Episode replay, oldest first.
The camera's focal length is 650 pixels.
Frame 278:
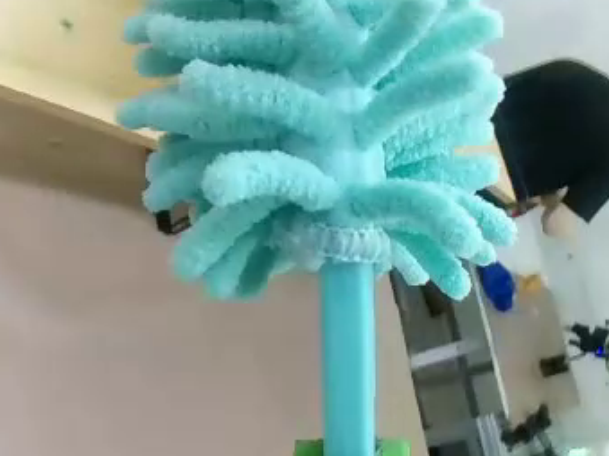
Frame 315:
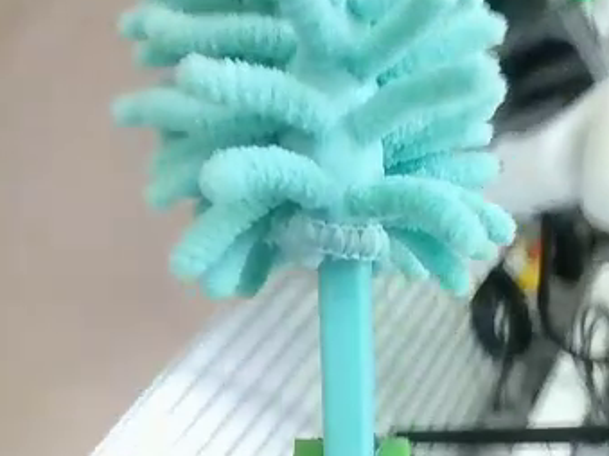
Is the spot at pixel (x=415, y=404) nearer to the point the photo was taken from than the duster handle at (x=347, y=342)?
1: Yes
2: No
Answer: 2
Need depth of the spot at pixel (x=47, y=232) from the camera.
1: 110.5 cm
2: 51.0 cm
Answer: 2
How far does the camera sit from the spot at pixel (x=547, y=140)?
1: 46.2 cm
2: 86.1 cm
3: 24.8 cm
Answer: 2
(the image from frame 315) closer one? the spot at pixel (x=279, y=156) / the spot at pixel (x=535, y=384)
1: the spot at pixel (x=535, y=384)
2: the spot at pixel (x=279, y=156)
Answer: 2
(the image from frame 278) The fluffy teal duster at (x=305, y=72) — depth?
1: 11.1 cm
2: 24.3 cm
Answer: 1
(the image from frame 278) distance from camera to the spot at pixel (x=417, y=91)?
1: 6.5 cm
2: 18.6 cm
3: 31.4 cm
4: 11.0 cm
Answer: 4
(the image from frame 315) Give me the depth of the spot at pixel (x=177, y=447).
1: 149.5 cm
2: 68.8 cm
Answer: 2
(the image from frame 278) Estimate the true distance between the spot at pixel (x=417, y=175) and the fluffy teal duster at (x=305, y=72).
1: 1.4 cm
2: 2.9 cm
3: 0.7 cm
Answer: 2
